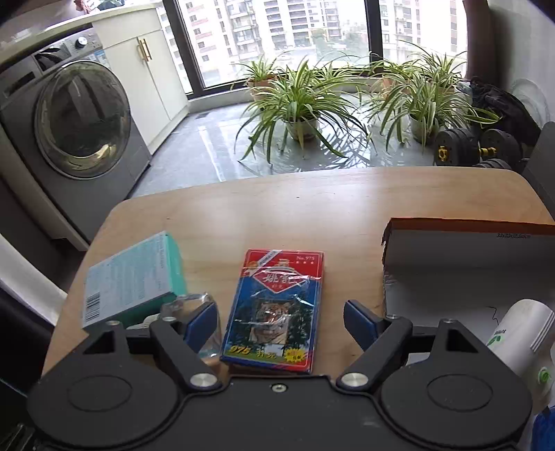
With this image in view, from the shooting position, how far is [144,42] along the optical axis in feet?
3.039

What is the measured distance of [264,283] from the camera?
0.174 m

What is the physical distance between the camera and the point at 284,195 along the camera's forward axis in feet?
0.834

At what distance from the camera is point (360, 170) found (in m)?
0.260

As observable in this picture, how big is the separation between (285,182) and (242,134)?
3.426 ft

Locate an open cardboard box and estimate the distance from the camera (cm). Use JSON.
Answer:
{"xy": [468, 271], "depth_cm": 15.9}

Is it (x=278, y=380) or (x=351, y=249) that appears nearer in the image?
(x=278, y=380)

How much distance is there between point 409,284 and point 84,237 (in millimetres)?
1045

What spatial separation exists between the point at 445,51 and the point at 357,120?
104.7 centimetres

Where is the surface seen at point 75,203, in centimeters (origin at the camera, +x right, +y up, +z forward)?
(-74.3, 14.8, 72.0)

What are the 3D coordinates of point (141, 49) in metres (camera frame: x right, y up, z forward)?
(-0.733, 1.034, 0.935)

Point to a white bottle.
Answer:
(520,333)

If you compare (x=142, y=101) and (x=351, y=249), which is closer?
(x=351, y=249)

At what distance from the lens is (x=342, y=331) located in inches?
6.32

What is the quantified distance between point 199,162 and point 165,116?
20.80 inches

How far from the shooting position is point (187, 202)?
28.1 centimetres

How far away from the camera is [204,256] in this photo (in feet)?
0.732

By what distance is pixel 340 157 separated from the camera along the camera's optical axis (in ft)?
2.736

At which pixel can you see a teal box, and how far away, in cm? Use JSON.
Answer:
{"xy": [132, 278], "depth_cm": 18.3}

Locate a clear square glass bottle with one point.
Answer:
(189, 305)

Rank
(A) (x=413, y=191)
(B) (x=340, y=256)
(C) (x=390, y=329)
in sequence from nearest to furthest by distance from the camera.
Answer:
1. (C) (x=390, y=329)
2. (B) (x=340, y=256)
3. (A) (x=413, y=191)
